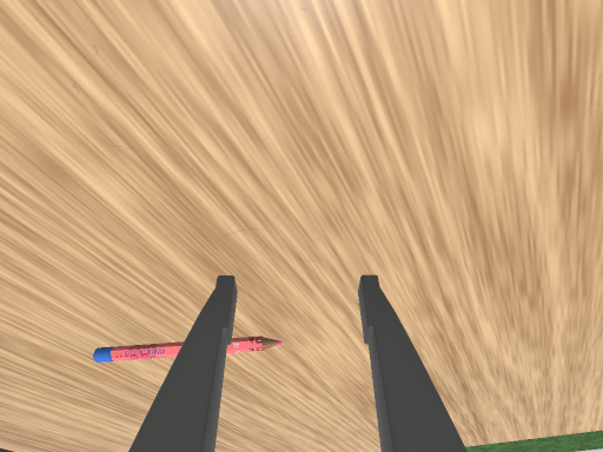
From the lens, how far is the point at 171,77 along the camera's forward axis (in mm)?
106

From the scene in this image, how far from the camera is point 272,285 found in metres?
0.178

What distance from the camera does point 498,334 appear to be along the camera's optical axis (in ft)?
0.705

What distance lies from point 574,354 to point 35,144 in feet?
0.957

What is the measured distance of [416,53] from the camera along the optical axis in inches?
4.00

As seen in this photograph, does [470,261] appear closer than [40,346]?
Yes

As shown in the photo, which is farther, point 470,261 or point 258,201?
point 470,261

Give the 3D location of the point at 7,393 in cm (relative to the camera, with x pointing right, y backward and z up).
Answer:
(-20.7, -27.3, -11.8)

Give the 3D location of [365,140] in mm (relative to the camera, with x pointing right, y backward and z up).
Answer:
(20, -121, 27)

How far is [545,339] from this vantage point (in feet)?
0.720

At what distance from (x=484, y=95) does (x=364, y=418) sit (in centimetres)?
28.5

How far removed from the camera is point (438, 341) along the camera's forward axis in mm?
221

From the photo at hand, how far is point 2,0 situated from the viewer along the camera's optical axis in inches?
3.61

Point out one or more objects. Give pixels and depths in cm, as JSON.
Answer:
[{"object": "pencil", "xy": [174, 347], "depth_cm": 21.3}]

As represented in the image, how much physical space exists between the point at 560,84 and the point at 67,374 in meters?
0.297

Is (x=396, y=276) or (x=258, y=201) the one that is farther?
(x=396, y=276)

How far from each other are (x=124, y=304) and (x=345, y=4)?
0.540 ft

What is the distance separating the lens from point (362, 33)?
0.321ft
